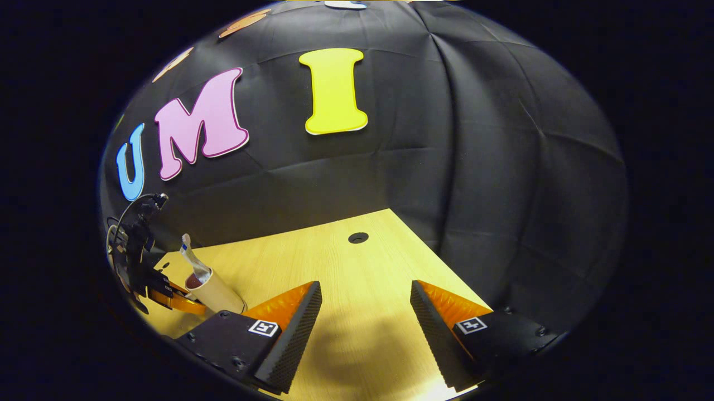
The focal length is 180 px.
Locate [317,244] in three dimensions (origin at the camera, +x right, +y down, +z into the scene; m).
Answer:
(-0.108, 0.115, 0.465)

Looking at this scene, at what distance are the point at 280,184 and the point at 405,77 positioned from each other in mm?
516

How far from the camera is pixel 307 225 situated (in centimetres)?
56.9

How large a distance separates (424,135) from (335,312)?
1.807 feet

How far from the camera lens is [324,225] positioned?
562 millimetres

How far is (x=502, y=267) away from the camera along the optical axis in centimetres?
45.0

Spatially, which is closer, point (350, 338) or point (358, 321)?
point (350, 338)

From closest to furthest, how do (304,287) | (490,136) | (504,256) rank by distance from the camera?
(304,287) < (490,136) < (504,256)

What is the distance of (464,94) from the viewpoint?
1.174 feet

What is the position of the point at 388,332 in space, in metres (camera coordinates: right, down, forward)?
(0.044, 0.205, 0.195)

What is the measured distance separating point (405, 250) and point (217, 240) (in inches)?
25.28

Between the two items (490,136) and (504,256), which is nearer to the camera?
(490,136)

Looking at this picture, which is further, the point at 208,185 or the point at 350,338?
the point at 208,185

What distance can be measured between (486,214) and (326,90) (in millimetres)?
610

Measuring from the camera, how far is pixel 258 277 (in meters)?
0.35

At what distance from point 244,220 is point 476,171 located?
2.410 feet

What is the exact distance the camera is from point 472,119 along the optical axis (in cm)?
38.1

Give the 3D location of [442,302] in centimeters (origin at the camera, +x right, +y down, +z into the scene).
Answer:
(5.6, 7.2, 9.4)

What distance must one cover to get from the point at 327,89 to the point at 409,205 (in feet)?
1.57

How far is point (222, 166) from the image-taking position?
39.2 cm

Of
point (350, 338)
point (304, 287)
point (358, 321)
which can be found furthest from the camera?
point (358, 321)

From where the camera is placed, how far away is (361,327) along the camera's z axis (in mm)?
211

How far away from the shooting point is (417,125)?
0.47 metres
